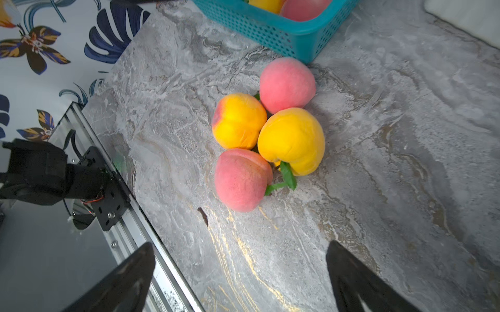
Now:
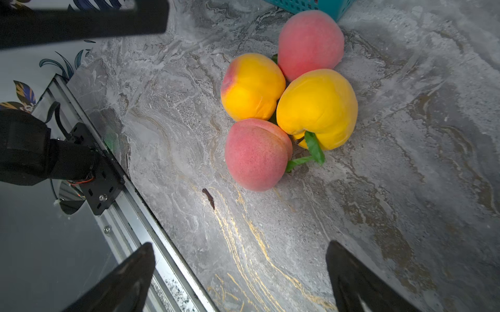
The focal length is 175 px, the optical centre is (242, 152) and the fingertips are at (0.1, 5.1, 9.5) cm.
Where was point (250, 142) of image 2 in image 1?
[233, 171]
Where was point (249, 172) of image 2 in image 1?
[232, 196]
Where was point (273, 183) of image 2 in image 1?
[254, 206]
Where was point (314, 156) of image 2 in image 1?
[287, 183]
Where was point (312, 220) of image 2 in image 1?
[292, 237]
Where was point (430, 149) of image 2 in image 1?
[392, 174]
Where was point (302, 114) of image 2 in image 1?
[275, 147]
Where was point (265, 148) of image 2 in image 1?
[245, 176]
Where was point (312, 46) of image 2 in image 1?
[285, 88]
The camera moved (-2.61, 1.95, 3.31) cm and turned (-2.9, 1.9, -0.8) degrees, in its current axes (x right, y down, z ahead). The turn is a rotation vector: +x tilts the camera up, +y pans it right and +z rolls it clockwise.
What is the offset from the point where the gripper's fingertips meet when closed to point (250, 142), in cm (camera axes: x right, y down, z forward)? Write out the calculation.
Match in image 1: (233, 171)
Lens distortion: small
Without the rotation = (233, 171) rotated by (2.9, -1.9, 0.8) degrees = (227, 162)
Disparity in x = 227 - 250 = -23 px
Pixels from centre = 227 - 242 = -15 px
Depth = (focal length · move right - pixels from centre · move ahead) / disparity = (175 · (-2.61) - (-15) · 3.31) / (-23) = (-456.75 - (-49.65)) / (-23) = -407.1 / (-23) = 17.7 cm
Right of the camera = (x - centre x) · depth / focal length = (250 - 242) · 17.7 / 175 = 0.8 cm
Down from the camera = (y - centre y) · depth / focal length = (142 - 152) · 17.7 / 175 = -1.0 cm
Offset = (right, down, depth) - fingertips = (0.8, -1.0, 17.7) - (0.1, 5.1, 9.5) = (0.7, -6.1, 8.2) cm
If I closed now, would that point be between the fingertips? no
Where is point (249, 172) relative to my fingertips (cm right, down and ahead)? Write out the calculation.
Match in image 1: (232, 196)
Lens distortion: small
Without the rotation = (232, 196) rotated by (2.9, -1.9, 0.8) degrees = (226, 187)
Disparity in x = 226 - 249 = -23 px
Pixels from centre = 226 - 242 = -16 px
Depth = (focal length · move right - pixels from centre · move ahead) / disparity = (175 · (-2.61) - (-16) · 3.31) / (-23) = (-456.75 - (-52.96)) / (-23) = -403.79 / (-23) = 17.6 cm
Right of the camera ≈ 0.7 cm
Down from the camera ≈ 1.8 cm
Offset = (right, down, depth) - fingertips = (0.7, 1.8, 17.6) - (0.1, 5.1, 9.5) = (0.6, -3.3, 8.1) cm
If I closed now, would that point be between the fingertips? no
